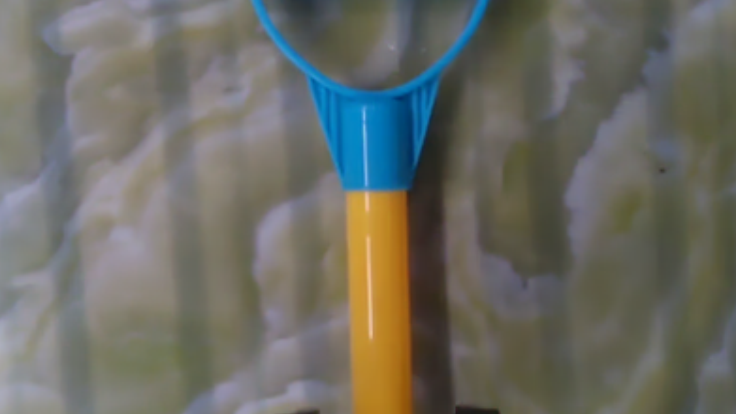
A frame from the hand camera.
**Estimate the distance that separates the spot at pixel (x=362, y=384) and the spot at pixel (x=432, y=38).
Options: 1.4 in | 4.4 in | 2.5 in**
4.4 in

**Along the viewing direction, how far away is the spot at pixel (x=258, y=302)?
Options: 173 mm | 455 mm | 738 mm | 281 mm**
281 mm

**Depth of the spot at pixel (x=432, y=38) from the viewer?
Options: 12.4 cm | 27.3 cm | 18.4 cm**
27.3 cm

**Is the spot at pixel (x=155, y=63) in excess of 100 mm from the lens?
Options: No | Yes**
Yes

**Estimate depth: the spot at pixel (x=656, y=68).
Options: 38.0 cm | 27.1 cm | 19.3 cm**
27.1 cm

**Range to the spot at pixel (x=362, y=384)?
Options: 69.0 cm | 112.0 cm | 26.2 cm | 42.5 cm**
26.2 cm

